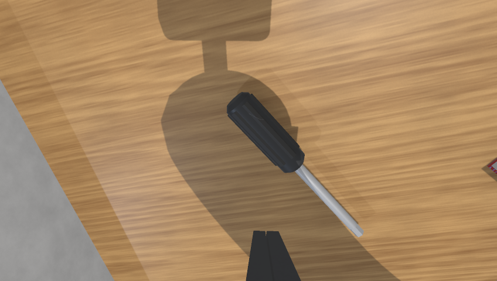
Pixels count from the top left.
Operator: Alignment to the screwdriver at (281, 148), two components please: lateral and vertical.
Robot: right by 17 mm, then up by 6 mm
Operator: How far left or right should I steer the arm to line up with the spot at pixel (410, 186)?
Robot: right by 116 mm
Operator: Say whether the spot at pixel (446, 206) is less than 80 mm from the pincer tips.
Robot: no
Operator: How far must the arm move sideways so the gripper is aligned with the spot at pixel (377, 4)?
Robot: right by 71 mm
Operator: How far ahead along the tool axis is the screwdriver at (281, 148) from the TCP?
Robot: 99 mm
